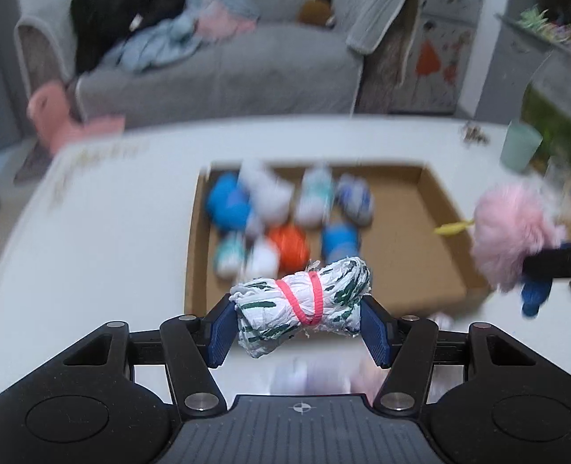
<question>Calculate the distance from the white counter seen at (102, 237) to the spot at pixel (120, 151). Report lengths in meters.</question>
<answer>0.202 m</answer>
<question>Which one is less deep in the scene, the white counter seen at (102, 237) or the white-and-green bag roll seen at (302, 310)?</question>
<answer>the white-and-green bag roll</answer>
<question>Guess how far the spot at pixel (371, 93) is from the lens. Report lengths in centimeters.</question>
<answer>122.6 cm</answer>
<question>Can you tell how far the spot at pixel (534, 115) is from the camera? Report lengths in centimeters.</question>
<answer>48.2 cm</answer>
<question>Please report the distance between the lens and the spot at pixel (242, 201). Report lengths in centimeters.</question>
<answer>36.7 cm</answer>
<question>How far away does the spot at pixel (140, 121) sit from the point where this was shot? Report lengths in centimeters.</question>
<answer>108.5 cm</answer>
